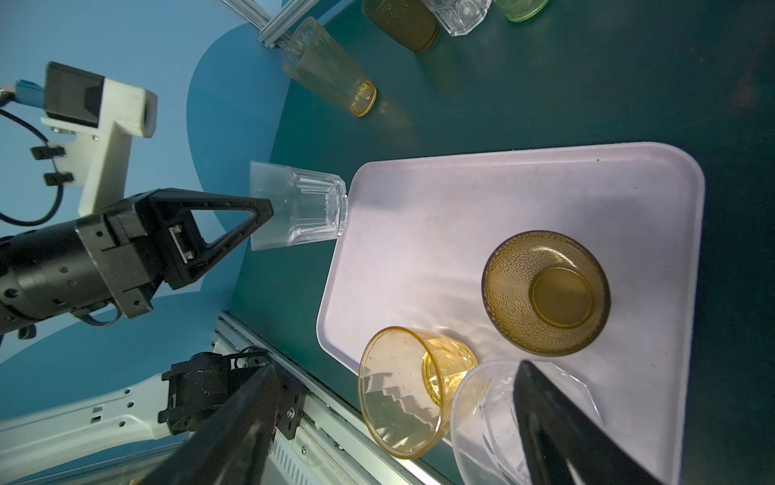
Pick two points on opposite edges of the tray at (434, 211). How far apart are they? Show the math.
Physical size ≈ 39.0 cm
Edge pixels: (326, 283), (693, 315)
Size in the image = √((693 - 326)² + (315 - 283)²) = 368 px
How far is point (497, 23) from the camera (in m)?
0.349
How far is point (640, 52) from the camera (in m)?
0.241
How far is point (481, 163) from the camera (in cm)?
31.4
